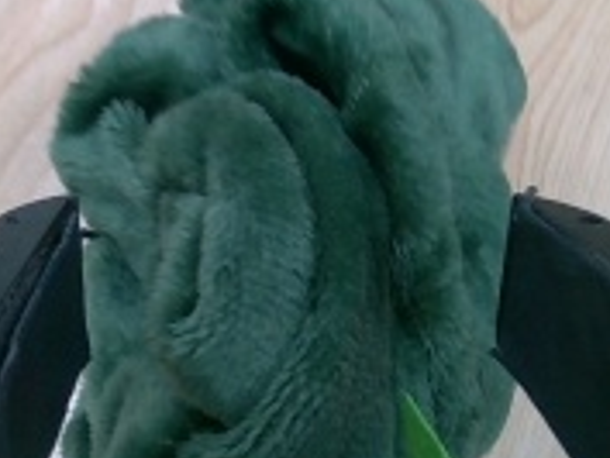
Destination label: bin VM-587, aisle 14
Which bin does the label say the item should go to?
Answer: The label says it should go to bin VM-587.
In the actual world, the bunched green cloth at (294, 294) is how far from the spot at pixel (256, 363), in centimetres?
Answer: about 0.9 centimetres
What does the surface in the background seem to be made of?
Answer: It seems to be made of light-coloured wood or a wood-look material.
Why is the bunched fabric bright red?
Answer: It isn't red; it's dark green.
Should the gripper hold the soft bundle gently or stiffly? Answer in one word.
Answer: Gently
How far does the camera sit from the bunched green cloth at (294, 294), in centimetres?
Answer: about 8.6 centimetres
